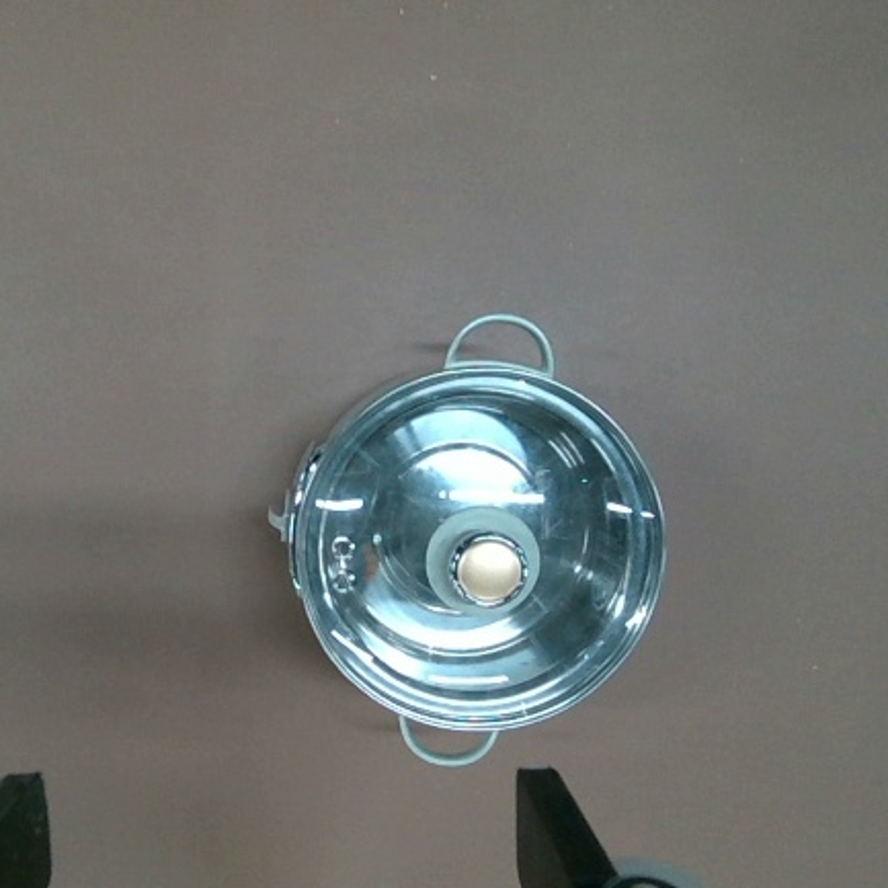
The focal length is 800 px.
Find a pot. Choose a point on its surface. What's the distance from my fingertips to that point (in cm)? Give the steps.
Where the fingertips would meet: pixel (282, 784), depth ~ 16.4 cm
Pot: pixel (468, 528), depth ~ 48.7 cm
Ahead = object depth - fingertip depth = 48.7 - 16.4 = 32.3 cm
Right of the fingertips ~ 9.2 cm
Down from the fingertips ~ -4.0 cm
Straight-line distance = sqrt(ahead**2 + right**2 + down**2) = sqrt(32.3**2 + 9.2**2 + (-4.0)**2) = 33.8 cm
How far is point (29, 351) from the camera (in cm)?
65.1
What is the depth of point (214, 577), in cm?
66.5
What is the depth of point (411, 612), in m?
0.600
